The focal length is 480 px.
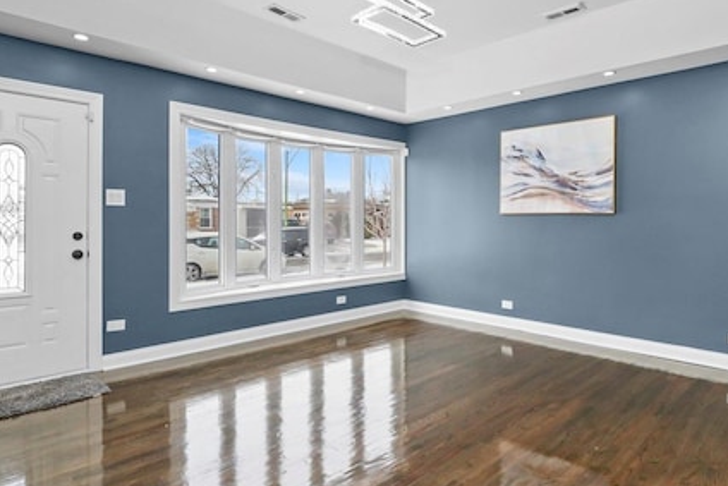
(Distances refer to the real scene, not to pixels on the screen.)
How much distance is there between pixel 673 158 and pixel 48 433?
522 cm

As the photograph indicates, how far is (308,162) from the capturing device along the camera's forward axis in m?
5.97

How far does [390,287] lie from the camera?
656 cm

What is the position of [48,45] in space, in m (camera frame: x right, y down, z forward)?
(-2.46, -1.57, 3.98)

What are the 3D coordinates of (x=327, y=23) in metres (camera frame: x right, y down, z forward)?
(-0.32, -2.02, 4.36)

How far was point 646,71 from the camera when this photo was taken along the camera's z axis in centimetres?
408

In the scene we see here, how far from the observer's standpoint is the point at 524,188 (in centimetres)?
525

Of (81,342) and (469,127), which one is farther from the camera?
(469,127)

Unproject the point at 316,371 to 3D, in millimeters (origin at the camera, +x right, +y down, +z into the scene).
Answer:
(-374, 1078, 4159)

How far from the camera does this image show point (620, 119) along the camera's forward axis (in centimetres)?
447

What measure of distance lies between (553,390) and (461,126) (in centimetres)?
354

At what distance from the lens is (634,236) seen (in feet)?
14.5

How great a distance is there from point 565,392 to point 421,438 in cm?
134

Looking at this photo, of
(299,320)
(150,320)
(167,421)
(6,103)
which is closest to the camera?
(167,421)

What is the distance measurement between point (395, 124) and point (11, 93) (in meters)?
4.15

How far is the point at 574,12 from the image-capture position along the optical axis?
12.9 ft

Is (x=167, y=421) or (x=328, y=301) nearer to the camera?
(x=167, y=421)

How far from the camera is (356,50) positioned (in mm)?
5068

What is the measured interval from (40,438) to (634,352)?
4.69 m

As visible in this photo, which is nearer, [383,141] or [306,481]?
[306,481]

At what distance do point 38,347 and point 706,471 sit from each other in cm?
462

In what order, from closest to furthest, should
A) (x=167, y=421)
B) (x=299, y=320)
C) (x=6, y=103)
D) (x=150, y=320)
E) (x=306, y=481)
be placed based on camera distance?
(x=306, y=481) < (x=167, y=421) < (x=6, y=103) < (x=150, y=320) < (x=299, y=320)

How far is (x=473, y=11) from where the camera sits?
13.2 feet
